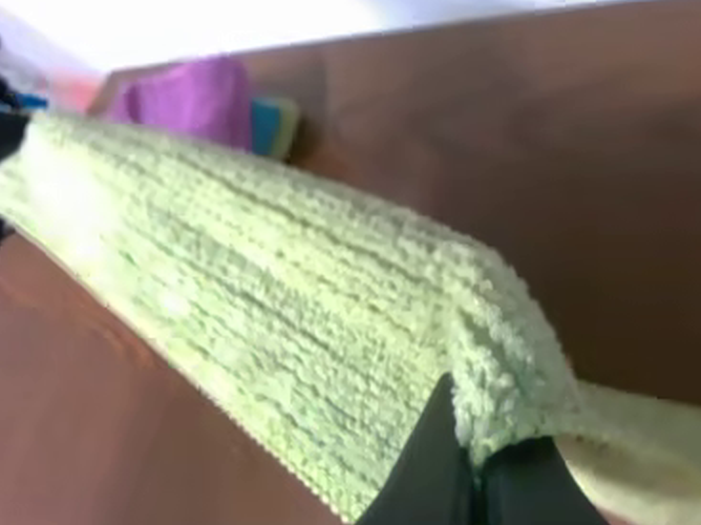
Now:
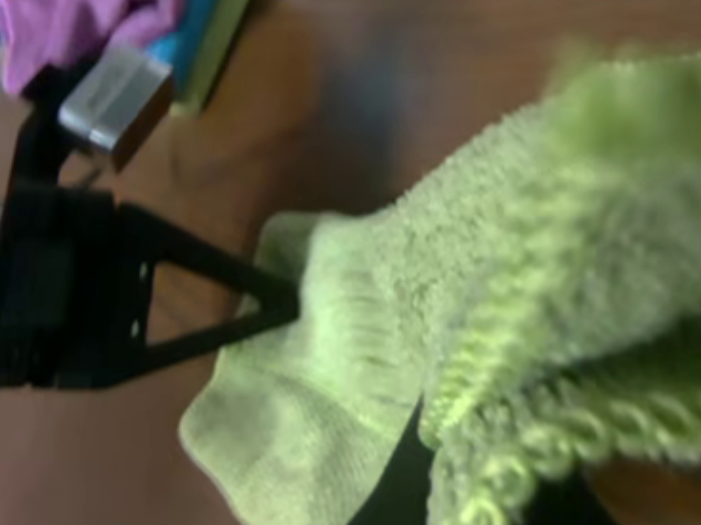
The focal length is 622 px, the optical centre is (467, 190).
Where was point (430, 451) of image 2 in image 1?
on the gripper
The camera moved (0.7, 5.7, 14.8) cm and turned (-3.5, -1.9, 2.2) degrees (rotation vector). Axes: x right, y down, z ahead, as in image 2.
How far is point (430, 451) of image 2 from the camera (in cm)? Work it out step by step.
Same point in image 1: it moves with the camera, so can't triangulate
Depth by eye ≈ 6.7 cm
